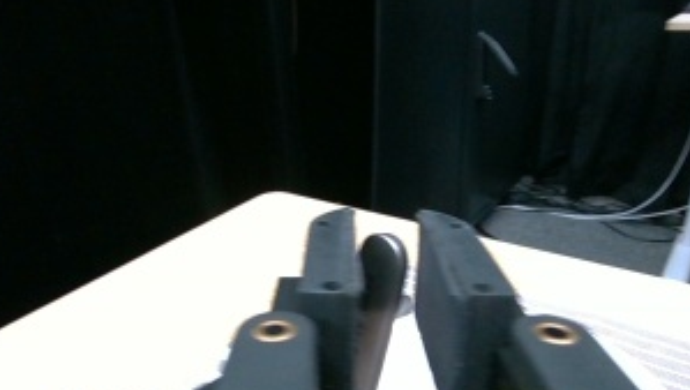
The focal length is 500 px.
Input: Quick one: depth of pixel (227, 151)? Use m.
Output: 1.49
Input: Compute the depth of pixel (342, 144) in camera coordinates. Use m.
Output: 1.52
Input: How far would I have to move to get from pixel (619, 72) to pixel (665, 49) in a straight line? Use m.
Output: 0.15
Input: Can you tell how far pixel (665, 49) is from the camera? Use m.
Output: 1.65
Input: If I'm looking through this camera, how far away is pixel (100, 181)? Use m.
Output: 1.18
